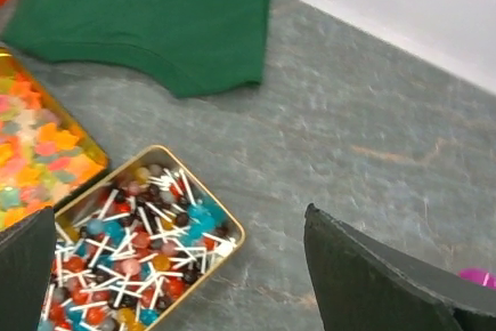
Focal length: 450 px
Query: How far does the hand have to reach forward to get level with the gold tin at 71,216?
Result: Approximately 12.4 cm
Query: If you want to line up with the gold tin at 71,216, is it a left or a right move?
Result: Left
